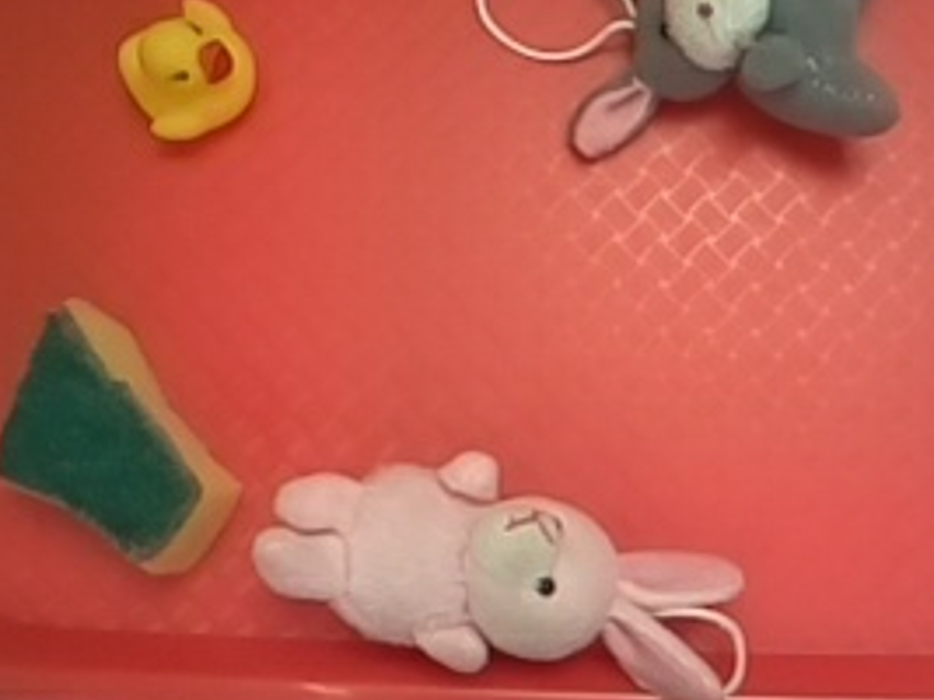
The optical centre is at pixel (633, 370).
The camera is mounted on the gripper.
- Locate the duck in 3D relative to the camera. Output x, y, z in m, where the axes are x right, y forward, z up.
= (-0.111, 0.284, 0.073)
